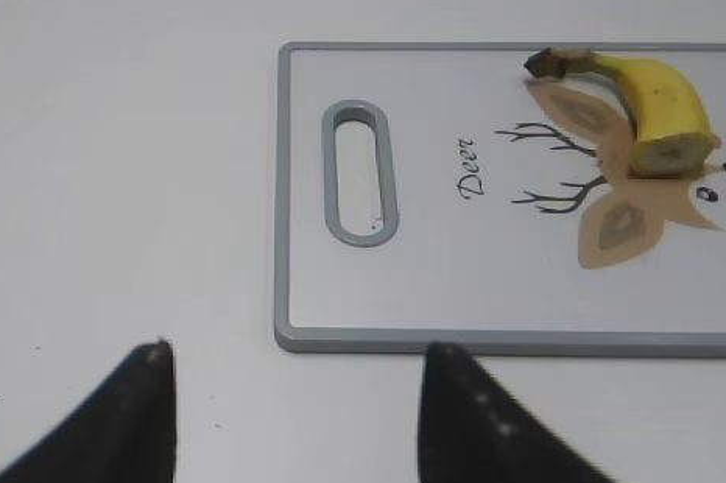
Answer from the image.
Operator: Does the part of the board at 508,243 fall inside the right half of the frame? Answer in JSON.
Robot: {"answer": "yes"}
Operator: Want the board at 508,243 farther from the image centre? Push it from which side, right or left? Answer in JSON.
Robot: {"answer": "left"}
